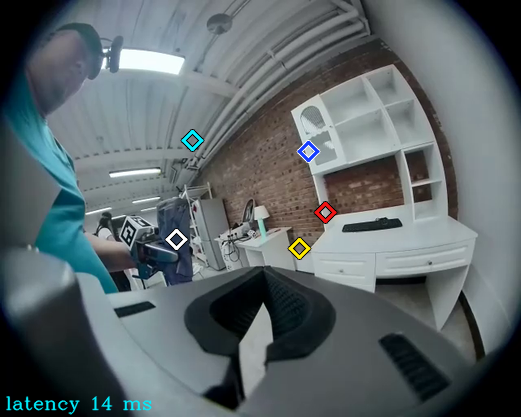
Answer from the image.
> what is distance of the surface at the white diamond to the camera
Looks like 0.25 metres.
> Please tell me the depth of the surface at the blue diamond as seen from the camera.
Approximately 0.96 metres.
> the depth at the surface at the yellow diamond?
Estimated at 1.59 metres.
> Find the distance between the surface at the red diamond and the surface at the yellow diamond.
Around 0.74 metres.
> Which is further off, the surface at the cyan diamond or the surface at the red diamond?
The surface at the cyan diamond is the farther one.
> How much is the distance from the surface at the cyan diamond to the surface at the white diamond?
Best guess: 2.98 metres.
